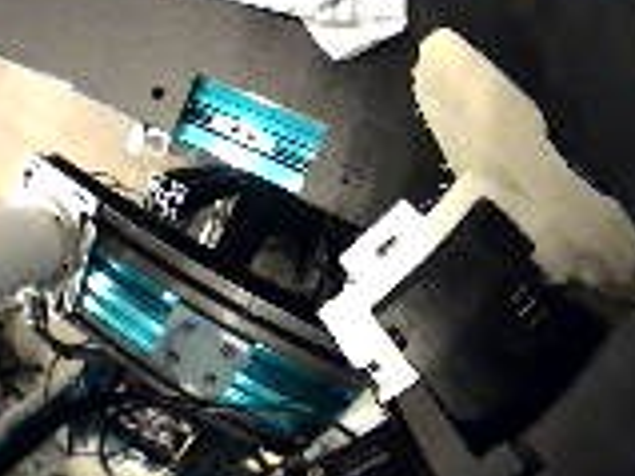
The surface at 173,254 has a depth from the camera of 27.8 cm.
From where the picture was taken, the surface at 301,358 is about 30.1 cm away.
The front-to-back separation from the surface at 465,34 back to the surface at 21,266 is 4.3 cm.
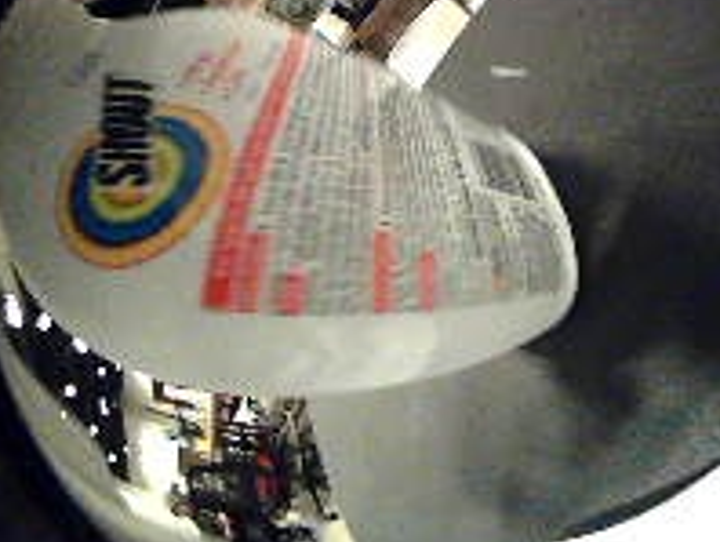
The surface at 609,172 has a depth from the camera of 7.7 cm.
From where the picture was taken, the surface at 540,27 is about 12.1 cm away.
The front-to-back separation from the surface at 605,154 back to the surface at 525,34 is 5.6 cm.
